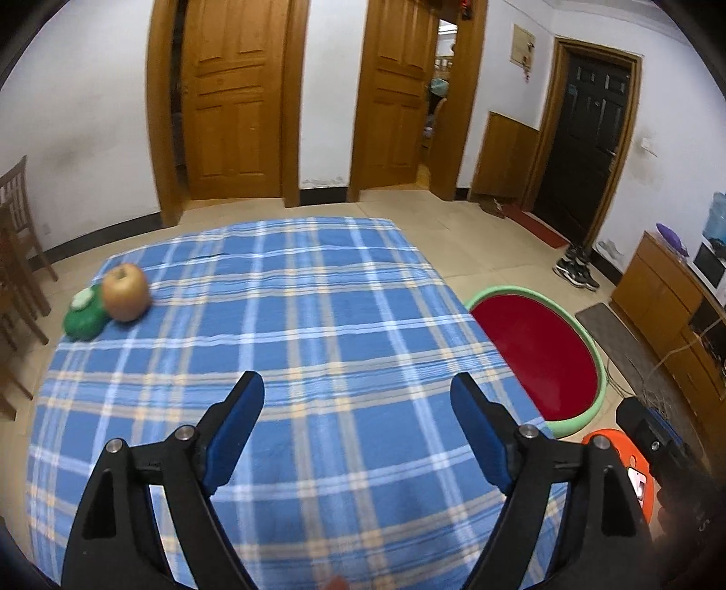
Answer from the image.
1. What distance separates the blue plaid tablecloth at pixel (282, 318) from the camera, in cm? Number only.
29.1
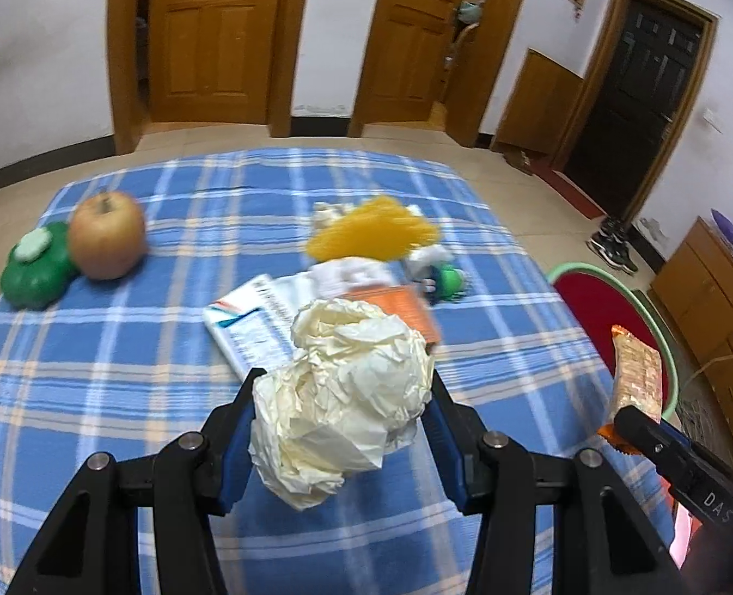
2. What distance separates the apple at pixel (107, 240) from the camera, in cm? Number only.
17.9
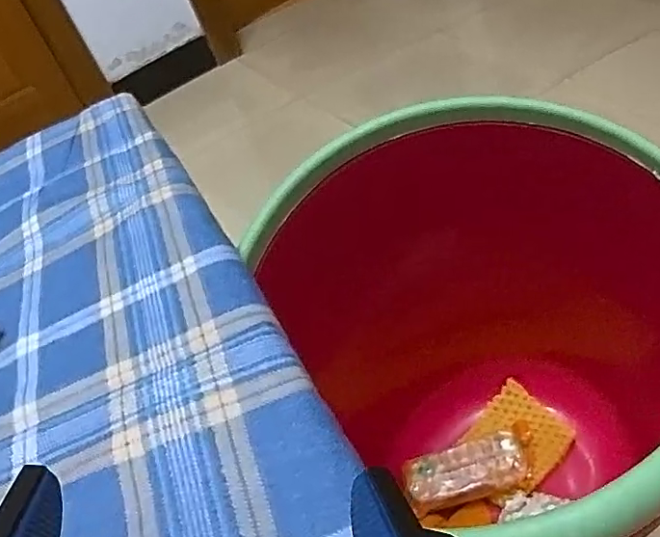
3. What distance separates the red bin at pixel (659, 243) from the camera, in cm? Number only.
27.0
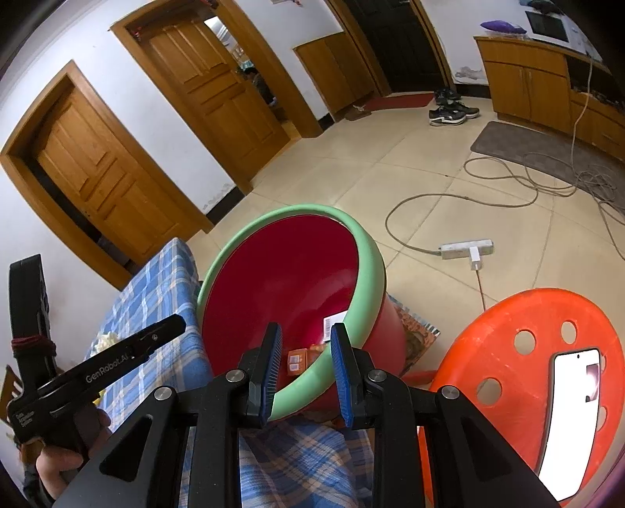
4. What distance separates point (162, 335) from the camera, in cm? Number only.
16.2
